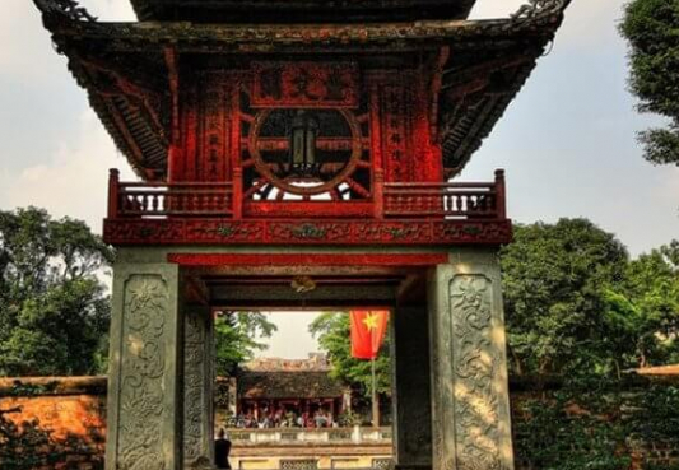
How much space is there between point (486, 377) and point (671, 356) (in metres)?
32.6

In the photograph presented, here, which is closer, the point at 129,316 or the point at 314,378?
the point at 129,316

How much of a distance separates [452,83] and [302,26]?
7.71 feet

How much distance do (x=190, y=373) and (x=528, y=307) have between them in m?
22.8

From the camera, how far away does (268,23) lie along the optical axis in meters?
10.5

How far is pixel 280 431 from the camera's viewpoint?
2718 cm

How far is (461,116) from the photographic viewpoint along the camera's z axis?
39.7 feet

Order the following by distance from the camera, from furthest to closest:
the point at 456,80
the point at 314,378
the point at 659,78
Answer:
the point at 314,378 > the point at 659,78 > the point at 456,80

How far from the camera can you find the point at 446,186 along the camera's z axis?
32.7 ft

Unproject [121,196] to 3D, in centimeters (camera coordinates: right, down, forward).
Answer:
(-283, -50, 963)

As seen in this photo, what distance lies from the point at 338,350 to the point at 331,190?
28.5m

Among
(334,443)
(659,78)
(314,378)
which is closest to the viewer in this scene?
(659,78)

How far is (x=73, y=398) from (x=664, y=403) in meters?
9.05

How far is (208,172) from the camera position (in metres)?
10.3

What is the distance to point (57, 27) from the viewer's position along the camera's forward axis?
368 inches

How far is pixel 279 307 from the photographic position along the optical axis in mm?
13163

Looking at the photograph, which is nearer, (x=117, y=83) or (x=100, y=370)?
(x=117, y=83)

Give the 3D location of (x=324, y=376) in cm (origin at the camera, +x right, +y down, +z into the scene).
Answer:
(-88, 794, 4214)

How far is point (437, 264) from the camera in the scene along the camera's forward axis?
9832 millimetres

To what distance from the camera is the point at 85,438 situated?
11956mm

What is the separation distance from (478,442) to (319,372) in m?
33.7

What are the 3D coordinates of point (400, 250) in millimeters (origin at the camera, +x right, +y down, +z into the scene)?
(792, 197, 9786)

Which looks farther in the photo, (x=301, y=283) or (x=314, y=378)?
(x=314, y=378)
